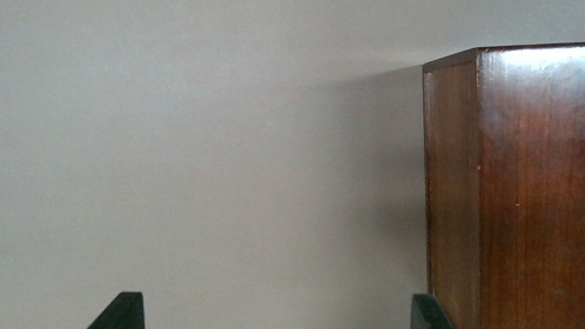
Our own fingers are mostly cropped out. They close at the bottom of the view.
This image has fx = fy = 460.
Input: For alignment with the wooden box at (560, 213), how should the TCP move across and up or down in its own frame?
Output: 25.6 centimeters right, then 2.6 centimeters down
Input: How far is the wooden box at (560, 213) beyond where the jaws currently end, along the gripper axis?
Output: 27.1 centimeters
